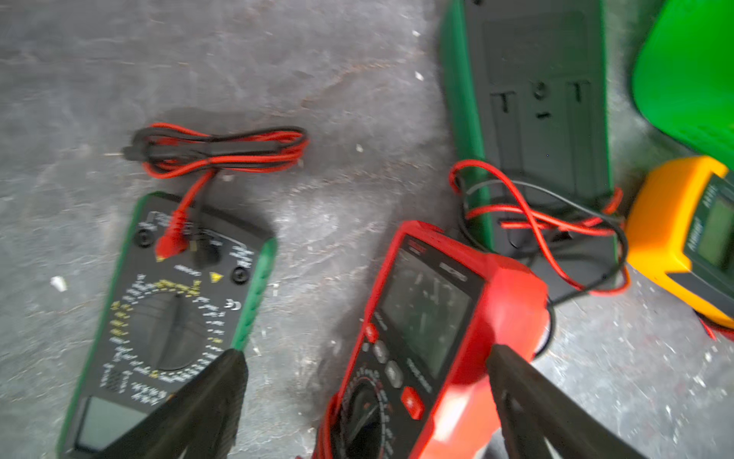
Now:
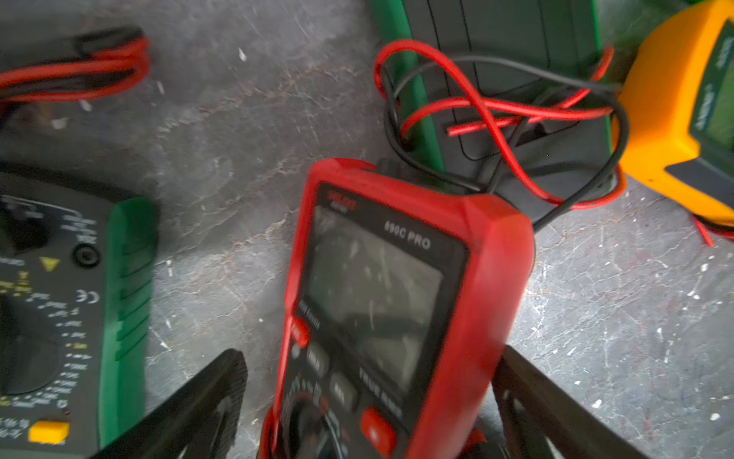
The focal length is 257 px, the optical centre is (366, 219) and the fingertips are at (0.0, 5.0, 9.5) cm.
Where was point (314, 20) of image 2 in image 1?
[412, 131]
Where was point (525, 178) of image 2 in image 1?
[555, 265]
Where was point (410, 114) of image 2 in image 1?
[475, 207]
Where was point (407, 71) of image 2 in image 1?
[478, 180]
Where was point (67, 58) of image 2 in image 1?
[265, 151]
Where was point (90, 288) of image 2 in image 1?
[236, 299]
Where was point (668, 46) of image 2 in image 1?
[669, 183]
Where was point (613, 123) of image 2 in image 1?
[618, 242]
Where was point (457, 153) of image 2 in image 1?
[505, 240]
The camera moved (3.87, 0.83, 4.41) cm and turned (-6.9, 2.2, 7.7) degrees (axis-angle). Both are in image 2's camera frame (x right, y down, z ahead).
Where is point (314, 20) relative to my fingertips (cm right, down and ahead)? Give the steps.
In image 1: (412, 131)
Lens distortion: small
Corrected for the turn = (412, 131) rotated by (6.9, -2.2, -7.7) degrees = (389, 90)
Shift in x = 389 - 314 = 75 px
Pixels from centre = 389 - 366 = 23 px
Depth = (focal length · move right - pixels from centre · move ahead) / shift = (257 · 3.87 - 23 · 4.41) / 75 = (994.59 - 101.43) / 75 = 893.16 / 75 = 11.9 cm
Right of the camera ≈ -2.4 cm
Down from the camera ≈ -8.6 cm
From the fingertips = (right, down, depth) - fingertips = (-2.4, -8.6, 11.9) - (0.0, 5.0, 9.5) = (-2.4, -13.6, 2.4) cm
Would the fingertips close on that exact spot? no
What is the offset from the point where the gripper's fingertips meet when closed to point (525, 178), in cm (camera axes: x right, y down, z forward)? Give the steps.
In image 1: (555, 265)
Lens distortion: small, but non-square pixels can throw off triangulation
Depth by eye ≈ 9.8 cm
Right of the camera = (x - centre x) · depth / focal length = (525 - 366) · 9.8 / 257 = 6.1 cm
Down from the camera = (y - centre y) · depth / focal length = (178 - 219) · 9.8 / 257 = -1.6 cm
From the fingertips = (right, down, depth) - fingertips = (6.1, -1.6, 9.8) - (0.0, 5.0, 9.5) = (6.1, -6.6, 0.3) cm
Would the fingertips close on that exact spot? no
